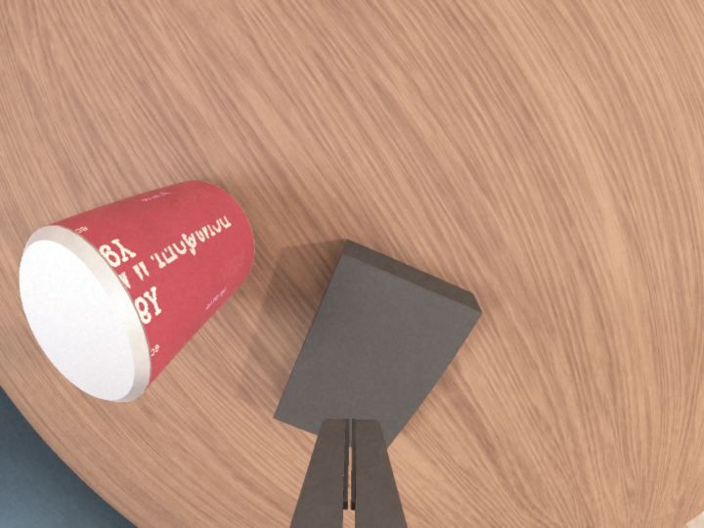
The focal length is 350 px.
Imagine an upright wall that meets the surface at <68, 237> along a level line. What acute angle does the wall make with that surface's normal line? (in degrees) 47°
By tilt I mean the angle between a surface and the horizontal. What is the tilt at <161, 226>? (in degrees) 90°
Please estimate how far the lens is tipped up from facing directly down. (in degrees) 21°
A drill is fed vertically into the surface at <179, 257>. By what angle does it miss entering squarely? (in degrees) 90°
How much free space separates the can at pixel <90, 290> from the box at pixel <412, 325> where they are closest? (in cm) 4.5 centimeters
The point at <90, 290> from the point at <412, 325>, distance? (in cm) 14.4 centimeters
